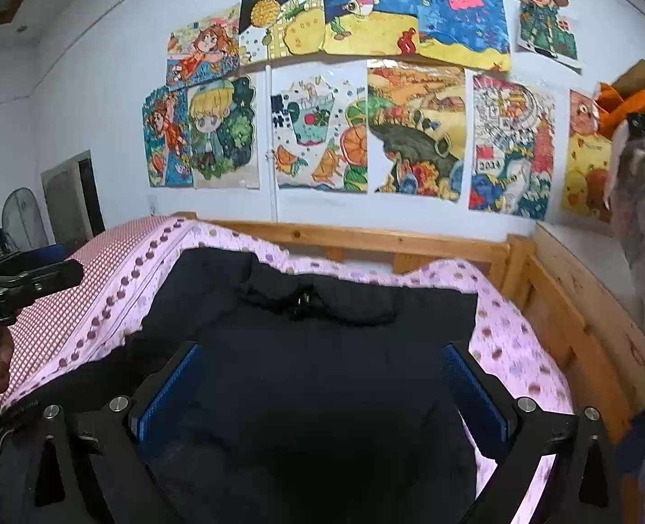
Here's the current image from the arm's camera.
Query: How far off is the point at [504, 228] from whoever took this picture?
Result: Roughly 67.6 cm.
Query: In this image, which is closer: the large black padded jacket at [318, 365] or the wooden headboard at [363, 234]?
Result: Closer: the large black padded jacket
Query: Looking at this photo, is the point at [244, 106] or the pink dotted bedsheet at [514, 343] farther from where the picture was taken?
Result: I'd go with the point at [244, 106].
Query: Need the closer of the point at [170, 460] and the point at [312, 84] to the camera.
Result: That would be the point at [170, 460].
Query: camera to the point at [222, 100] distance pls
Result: That's 72.5 cm.
